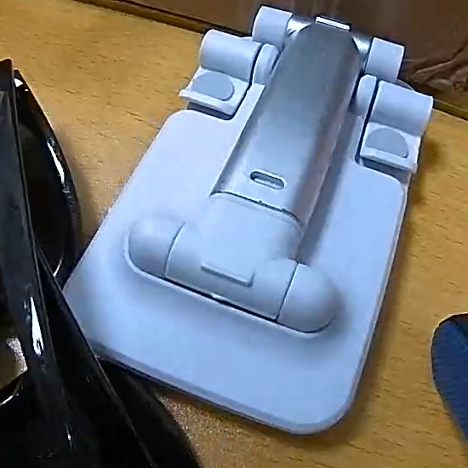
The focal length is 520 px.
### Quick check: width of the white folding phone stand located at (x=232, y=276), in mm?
69 millimeters.

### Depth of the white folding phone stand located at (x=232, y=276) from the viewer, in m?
0.107 meters.

